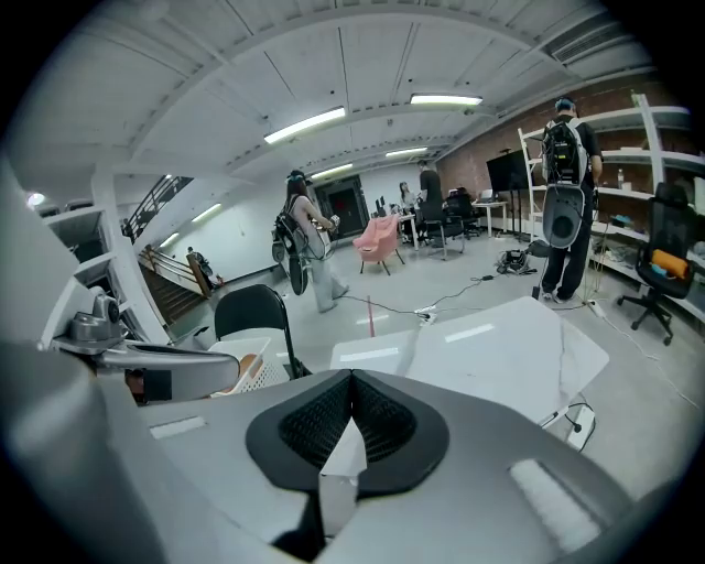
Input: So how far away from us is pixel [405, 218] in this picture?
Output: 304.0 centimetres, roughly.
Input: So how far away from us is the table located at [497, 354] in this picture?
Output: 42.9 centimetres, roughly.
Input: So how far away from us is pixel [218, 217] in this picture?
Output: 394.0 centimetres, roughly.
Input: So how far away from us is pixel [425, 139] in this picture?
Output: 364.5 centimetres, roughly.
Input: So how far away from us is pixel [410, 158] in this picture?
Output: 447.8 centimetres, roughly.
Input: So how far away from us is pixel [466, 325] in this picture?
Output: 59.4 centimetres, roughly.
